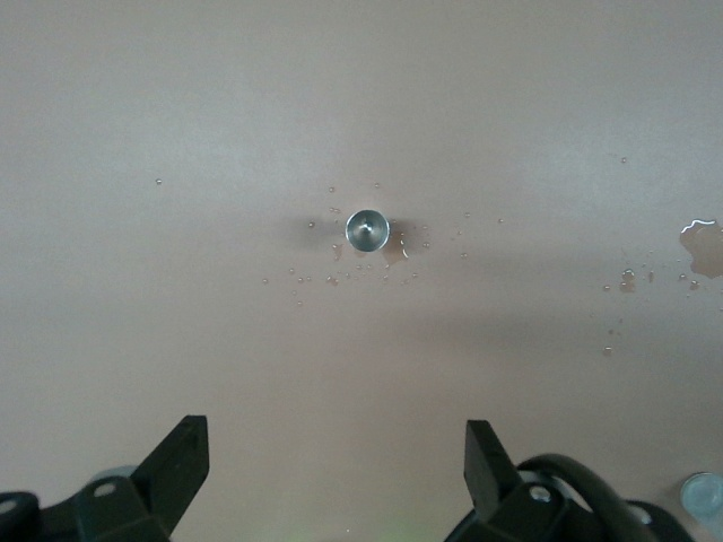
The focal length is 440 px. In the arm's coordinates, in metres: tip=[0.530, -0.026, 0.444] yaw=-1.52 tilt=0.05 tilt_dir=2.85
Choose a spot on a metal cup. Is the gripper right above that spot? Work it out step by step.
Metal cup: pixel (367, 229)
Spot straight below the gripper: (363, 277)
Offset right in the image ≈ 0.009 m
Offset up in the image ≈ 0.070 m
Image right, in the arm's axes = (cos(yaw), sin(yaw)) = (cos(-1.52), sin(-1.52)) = (0.051, -0.999)
Image up, in the arm's axes = (-sin(yaw), cos(yaw)) = (0.999, 0.051)
Move = offset right × image right + offset up × image up = 0.009 × (0.051, -0.999) + 0.070 × (0.999, 0.051) = (0.070, -0.005) m
New position = tip + move = (0.530, -0.026) + (0.070, -0.005) = (0.600, -0.031) m
Length of the move = √(0.070² + (-0.005)²) = 0.070 m
Lined up (within 0.02 m)? 0.070 ≥ 0.02, so no
